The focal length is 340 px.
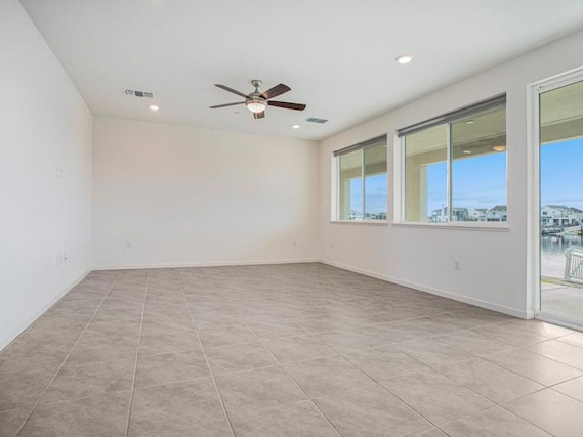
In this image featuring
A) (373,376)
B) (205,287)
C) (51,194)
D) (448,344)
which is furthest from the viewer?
(205,287)

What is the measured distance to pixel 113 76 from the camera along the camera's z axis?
424cm

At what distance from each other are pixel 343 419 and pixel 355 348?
936 mm

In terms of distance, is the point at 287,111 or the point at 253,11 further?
the point at 287,111

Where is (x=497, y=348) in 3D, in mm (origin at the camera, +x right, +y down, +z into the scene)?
(1585, 1000, 2533)

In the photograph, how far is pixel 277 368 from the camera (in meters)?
2.20

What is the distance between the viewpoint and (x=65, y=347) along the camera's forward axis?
258cm

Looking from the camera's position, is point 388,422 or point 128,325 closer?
point 388,422

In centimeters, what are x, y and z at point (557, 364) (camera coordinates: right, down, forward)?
(183, 100, 225)

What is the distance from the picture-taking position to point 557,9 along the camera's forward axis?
103 inches

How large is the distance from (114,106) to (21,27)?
2.65m

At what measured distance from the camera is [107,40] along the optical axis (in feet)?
11.1

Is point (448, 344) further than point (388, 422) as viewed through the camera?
Yes

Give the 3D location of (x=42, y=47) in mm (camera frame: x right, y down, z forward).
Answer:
(-2447, -1686, 3382)

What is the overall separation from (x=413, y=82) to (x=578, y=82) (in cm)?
165

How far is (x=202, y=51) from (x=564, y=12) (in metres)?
3.25

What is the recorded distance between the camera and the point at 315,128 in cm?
652

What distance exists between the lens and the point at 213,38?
3.25 m

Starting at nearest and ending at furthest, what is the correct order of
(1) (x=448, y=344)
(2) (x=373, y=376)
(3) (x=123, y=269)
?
(2) (x=373, y=376) < (1) (x=448, y=344) < (3) (x=123, y=269)

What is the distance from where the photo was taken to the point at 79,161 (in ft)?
16.5

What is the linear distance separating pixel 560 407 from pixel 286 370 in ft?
4.97

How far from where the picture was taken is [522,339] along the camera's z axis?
2730mm

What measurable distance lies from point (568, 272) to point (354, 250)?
134 inches
